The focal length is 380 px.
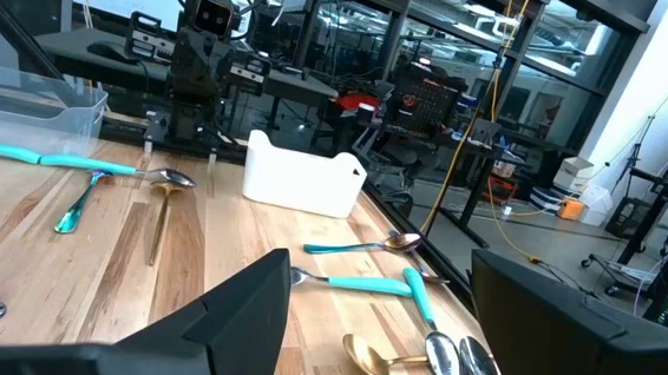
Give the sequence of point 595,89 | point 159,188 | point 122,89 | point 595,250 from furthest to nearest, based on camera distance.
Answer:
point 595,89
point 595,250
point 122,89
point 159,188

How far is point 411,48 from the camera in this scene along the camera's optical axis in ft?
13.10

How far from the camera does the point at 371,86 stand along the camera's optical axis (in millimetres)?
2800

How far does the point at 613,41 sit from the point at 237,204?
5322 millimetres

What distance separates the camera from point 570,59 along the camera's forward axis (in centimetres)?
433.2

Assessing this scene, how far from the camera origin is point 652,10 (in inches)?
164.65

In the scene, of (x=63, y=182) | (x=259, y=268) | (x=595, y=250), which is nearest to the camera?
(x=259, y=268)

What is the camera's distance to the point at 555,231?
4181 millimetres

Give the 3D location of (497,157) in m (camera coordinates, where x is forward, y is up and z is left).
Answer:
(2.965, 0.237, -1.290)

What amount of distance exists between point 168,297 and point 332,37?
353.0cm

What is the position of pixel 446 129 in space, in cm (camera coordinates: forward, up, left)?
(258.7, 39.8, -77.0)

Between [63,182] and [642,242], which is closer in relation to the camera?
[63,182]

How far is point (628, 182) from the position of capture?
457.9 cm

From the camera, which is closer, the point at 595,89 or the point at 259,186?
the point at 259,186

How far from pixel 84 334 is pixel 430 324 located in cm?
32.1

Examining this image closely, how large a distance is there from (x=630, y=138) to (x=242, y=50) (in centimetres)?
541.0

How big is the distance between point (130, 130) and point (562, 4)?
4.88m

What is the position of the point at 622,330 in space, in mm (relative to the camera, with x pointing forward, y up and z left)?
(58, -23, -46)

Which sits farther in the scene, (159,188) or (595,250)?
(595,250)

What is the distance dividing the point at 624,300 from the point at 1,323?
3.79 m

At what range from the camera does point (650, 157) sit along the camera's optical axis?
448.3cm

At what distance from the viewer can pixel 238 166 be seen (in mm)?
728

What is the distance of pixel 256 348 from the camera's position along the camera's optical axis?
0.255 ft
